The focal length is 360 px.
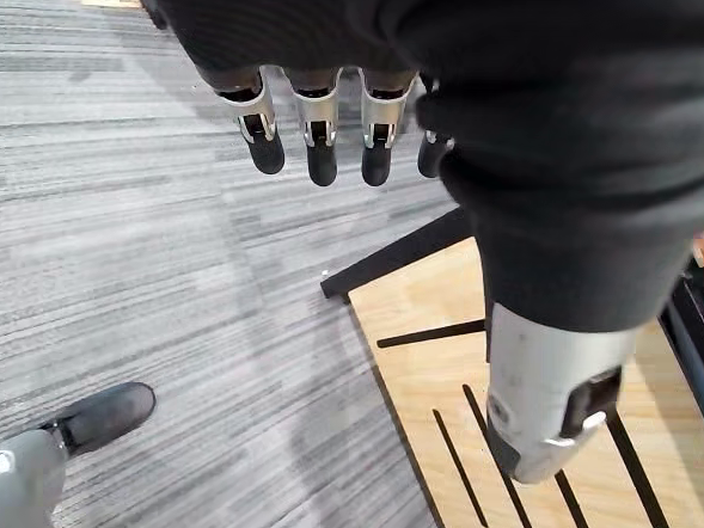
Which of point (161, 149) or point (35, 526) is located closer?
point (35, 526)

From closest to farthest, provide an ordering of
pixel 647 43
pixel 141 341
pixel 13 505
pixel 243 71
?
pixel 647 43
pixel 243 71
pixel 13 505
pixel 141 341

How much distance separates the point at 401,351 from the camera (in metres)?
0.578

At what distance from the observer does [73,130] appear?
1.954ft

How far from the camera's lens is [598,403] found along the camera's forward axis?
0.074 m

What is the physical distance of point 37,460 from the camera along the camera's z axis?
0.362 metres

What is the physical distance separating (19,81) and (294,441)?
2.371 feet

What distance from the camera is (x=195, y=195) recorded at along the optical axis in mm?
654

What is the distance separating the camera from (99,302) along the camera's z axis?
0.542 meters

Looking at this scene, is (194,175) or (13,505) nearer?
(13,505)

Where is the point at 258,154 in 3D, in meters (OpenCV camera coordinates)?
(-0.043, -0.050, 0.167)

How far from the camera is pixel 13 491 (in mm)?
257

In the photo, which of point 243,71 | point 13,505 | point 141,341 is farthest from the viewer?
point 141,341

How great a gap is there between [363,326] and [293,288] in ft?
0.504

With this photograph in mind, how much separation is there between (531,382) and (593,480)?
0.402 metres

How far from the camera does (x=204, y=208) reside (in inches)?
25.82

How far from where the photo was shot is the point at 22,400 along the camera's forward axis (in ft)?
1.552

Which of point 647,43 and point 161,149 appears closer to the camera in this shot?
point 647,43

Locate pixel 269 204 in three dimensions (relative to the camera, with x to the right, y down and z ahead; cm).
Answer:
(-16.3, -11.7, 71.9)

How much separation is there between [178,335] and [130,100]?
42.3cm

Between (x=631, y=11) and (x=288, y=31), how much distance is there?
0.196 ft

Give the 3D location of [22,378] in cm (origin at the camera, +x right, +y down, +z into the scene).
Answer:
(-43.2, 15.0, 47.9)

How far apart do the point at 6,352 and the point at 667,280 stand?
0.666 m
